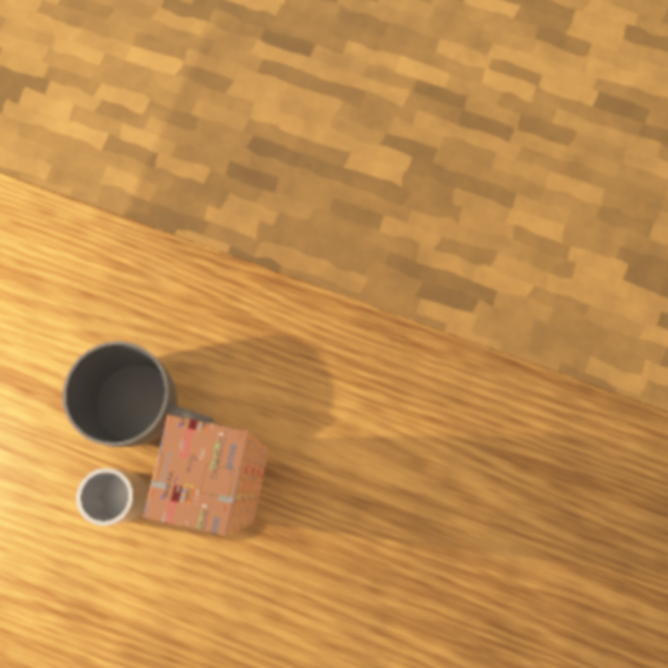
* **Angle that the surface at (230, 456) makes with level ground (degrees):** 0
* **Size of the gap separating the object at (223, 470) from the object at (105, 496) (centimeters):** 4.7
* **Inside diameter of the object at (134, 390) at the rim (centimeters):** 9.0
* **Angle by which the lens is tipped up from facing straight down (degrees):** 13
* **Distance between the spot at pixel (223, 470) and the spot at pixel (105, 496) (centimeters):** 25.2
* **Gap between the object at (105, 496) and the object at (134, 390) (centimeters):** 2.0
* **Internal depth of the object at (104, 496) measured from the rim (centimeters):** 6.1
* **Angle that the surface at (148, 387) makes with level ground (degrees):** 0
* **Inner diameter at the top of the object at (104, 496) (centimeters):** 4.4
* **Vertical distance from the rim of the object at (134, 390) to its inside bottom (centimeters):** 7.3
